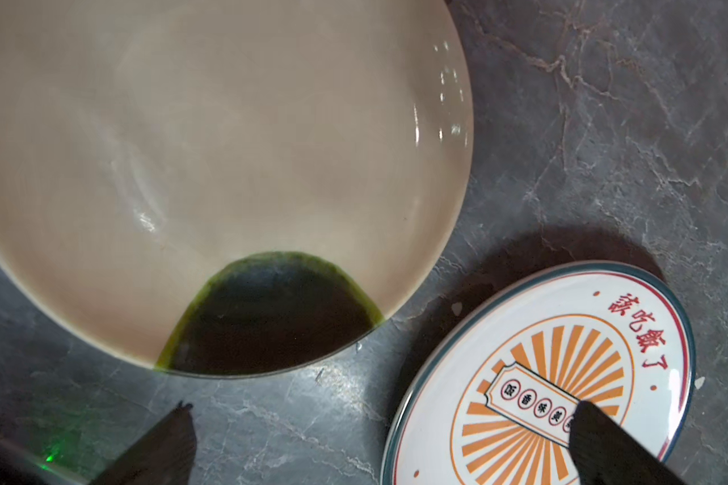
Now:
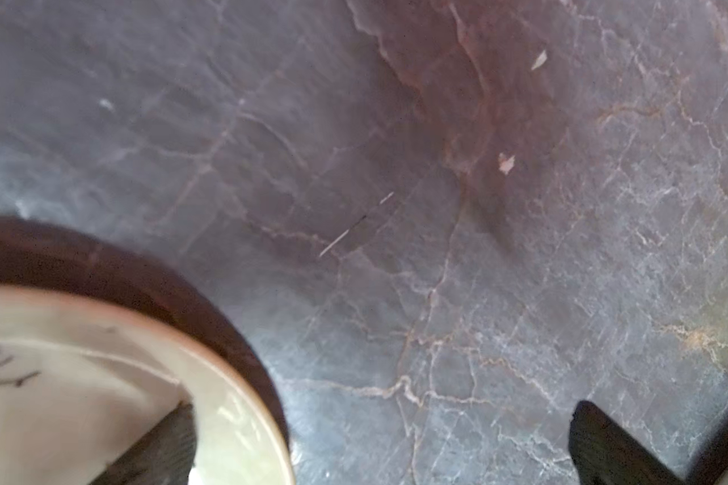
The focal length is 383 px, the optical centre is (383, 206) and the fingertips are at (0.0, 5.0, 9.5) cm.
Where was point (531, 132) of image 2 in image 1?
out of view
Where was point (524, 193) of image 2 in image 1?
out of view
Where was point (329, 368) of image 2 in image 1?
[512, 32]
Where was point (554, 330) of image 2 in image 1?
[673, 45]
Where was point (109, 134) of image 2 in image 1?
out of view
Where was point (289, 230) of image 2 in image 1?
out of view
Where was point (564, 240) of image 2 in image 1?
out of view
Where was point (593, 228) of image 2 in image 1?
out of view
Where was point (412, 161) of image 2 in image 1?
out of view
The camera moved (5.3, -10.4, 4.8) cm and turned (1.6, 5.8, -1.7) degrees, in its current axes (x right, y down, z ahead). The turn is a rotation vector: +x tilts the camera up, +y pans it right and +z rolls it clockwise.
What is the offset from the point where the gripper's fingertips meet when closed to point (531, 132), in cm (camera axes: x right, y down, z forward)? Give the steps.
In image 1: out of view, so can't triangulate
Depth ≈ 11.8 cm
Right of the camera = (x - centre x) × depth / focal length = (531 - 383) × 11.8 / 383 = 4.6 cm
Down from the camera = (y - centre y) × depth / focal length = (132 - 206) × 11.8 / 383 = -2.3 cm
Offset = (right, down, depth) - fingertips = (4.6, -2.3, 11.8) - (0.0, 5.0, 9.5) = (4.6, -7.3, 2.3) cm
Between the fingers? no
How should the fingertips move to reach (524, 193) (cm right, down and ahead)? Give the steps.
In image 1: out of view, so can't triangulate
Depth ≈ 12.2 cm
Right of the camera = (x - centre x) × depth / focal length = (524 - 383) × 12.2 / 383 = 4.5 cm
Down from the camera = (y - centre y) × depth / focal length = (193 - 206) × 12.2 / 383 = -0.4 cm
Offset = (right, down, depth) - fingertips = (4.5, -0.4, 12.2) - (0.0, 5.0, 9.5) = (4.5, -5.4, 2.7) cm
Between the fingers? no
